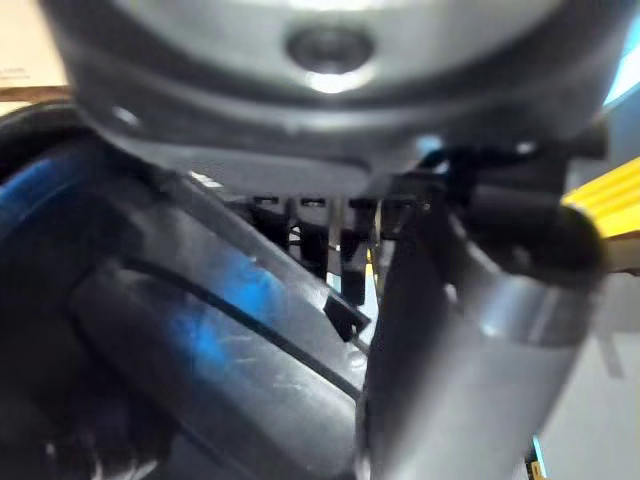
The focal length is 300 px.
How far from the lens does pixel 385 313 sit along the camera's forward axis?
65 millimetres

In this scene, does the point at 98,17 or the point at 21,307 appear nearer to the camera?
the point at 98,17

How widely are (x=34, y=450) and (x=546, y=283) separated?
163 mm

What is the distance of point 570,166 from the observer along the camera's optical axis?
0.054 metres

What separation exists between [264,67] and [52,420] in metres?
0.150

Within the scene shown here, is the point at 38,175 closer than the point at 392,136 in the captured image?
No

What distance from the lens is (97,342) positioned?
128mm

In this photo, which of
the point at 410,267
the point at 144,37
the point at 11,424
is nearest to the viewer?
the point at 144,37

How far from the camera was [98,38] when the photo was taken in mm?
40

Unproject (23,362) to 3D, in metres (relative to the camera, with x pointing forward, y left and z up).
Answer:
(0.112, 0.120, -0.041)

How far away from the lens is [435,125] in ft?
0.155

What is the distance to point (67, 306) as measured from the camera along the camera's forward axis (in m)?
0.126

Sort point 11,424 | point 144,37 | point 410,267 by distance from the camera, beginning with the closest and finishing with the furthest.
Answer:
point 144,37
point 410,267
point 11,424

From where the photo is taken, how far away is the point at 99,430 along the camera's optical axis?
119 mm

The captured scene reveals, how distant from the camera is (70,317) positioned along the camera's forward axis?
126 mm

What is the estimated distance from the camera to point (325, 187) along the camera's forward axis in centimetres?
6.6

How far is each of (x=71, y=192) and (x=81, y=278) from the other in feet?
0.119

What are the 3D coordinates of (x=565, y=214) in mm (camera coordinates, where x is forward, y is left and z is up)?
(54, -42, 8)

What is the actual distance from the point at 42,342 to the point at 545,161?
17.5 centimetres

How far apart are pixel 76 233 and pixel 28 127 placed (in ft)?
0.142

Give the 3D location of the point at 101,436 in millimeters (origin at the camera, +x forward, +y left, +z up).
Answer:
(118, 93, -72)

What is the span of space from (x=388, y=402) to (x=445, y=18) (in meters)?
0.065
